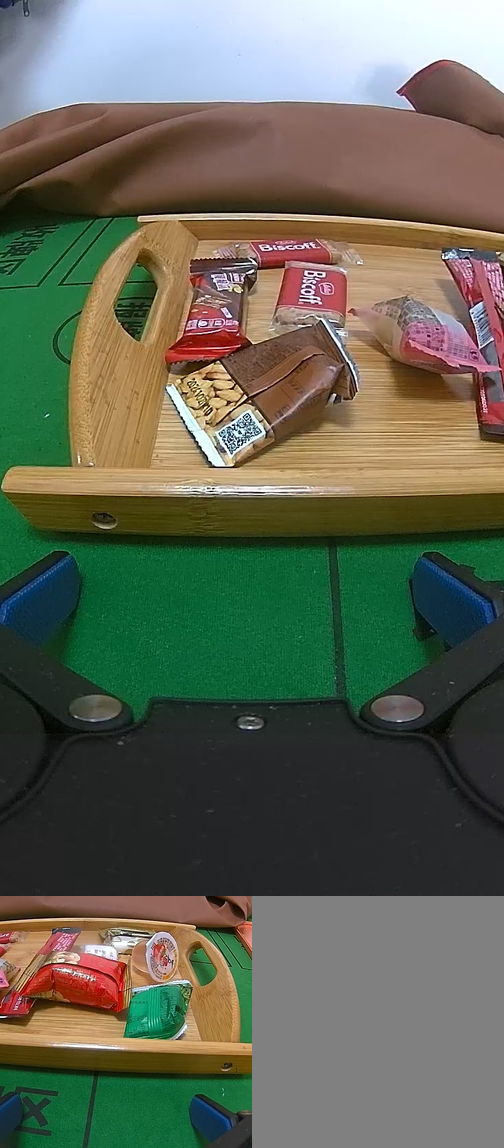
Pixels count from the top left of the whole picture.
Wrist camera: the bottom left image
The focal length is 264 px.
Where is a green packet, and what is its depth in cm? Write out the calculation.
Location: (158, 1012)
Opposite edges: (129, 1005), (186, 1013)
Span in the image = √((186 − 129)² + (1013 − 1005)²) = 58 px
Real span ≈ 4.1 cm
Depth = focal length × real span / span in the image = 264 × 4.1 / 58 = 18.7 cm
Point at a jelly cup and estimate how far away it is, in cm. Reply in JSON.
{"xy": [160, 957], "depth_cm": 23.5}
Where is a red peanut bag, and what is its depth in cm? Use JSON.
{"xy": [81, 982], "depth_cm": 19.3}
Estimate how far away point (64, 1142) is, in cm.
13.8
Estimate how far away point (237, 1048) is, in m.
0.156
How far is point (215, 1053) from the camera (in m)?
0.155
